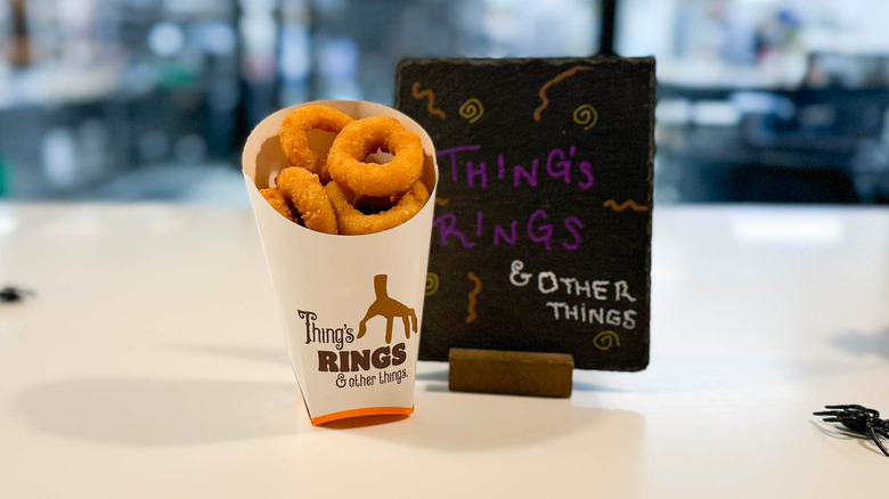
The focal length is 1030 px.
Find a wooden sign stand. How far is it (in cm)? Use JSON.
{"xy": [511, 373], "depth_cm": 62.8}
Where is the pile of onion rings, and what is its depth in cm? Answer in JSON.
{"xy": [348, 173], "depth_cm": 55.5}
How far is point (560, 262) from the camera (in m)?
0.640
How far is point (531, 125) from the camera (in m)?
0.634
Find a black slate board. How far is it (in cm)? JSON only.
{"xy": [539, 206], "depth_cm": 63.7}
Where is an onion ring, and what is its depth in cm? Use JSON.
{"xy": [376, 220], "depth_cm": 55.1}
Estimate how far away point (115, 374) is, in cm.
65.7
